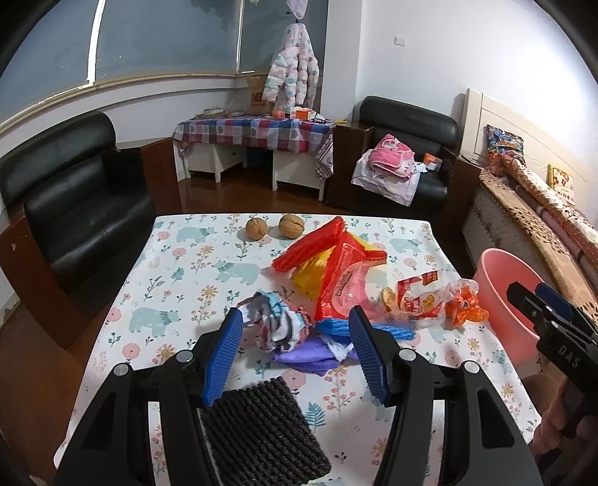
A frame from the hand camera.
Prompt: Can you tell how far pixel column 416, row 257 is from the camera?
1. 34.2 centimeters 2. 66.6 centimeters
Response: 1. 34.2 centimeters

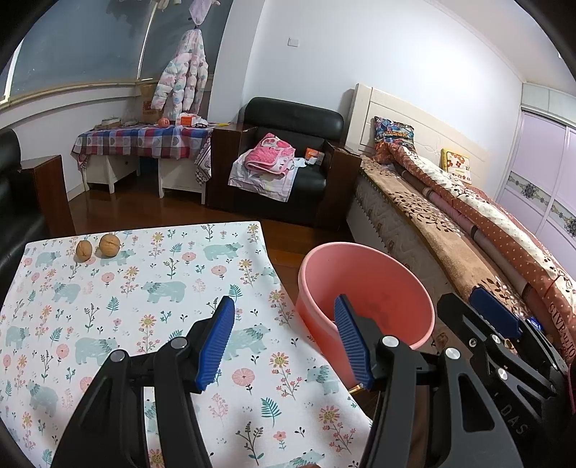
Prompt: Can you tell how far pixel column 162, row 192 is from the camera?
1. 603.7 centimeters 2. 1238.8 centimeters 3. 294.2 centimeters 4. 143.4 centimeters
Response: 4. 143.4 centimeters

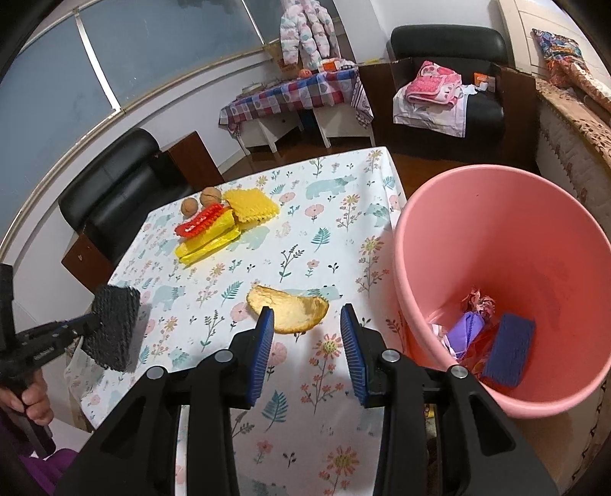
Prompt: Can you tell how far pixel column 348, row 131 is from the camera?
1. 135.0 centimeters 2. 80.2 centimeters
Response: 1. 135.0 centimeters

